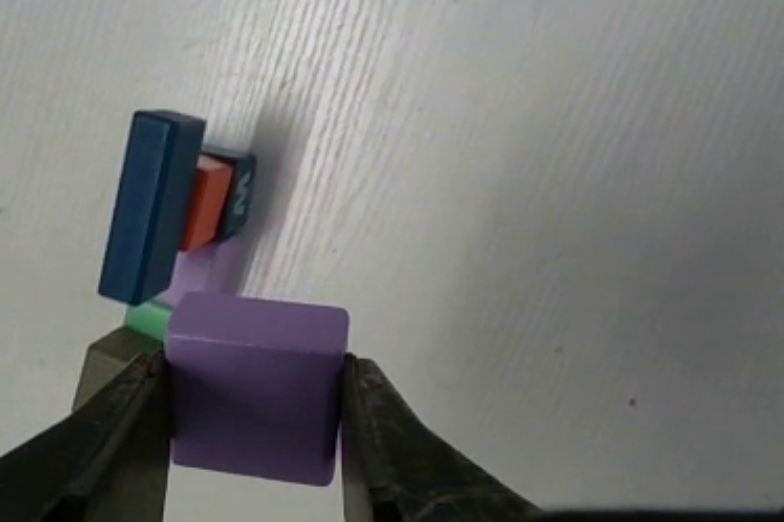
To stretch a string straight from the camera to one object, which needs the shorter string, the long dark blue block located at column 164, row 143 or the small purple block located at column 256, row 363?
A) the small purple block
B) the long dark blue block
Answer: A) the small purple block
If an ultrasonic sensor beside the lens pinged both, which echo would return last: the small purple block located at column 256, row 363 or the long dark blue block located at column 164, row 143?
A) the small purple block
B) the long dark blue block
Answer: B) the long dark blue block
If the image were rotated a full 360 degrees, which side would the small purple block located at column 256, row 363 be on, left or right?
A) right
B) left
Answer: B) left
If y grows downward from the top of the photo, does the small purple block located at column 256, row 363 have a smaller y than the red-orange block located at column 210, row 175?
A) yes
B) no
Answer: B) no
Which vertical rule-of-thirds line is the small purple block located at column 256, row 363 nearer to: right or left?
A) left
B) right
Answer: A) left
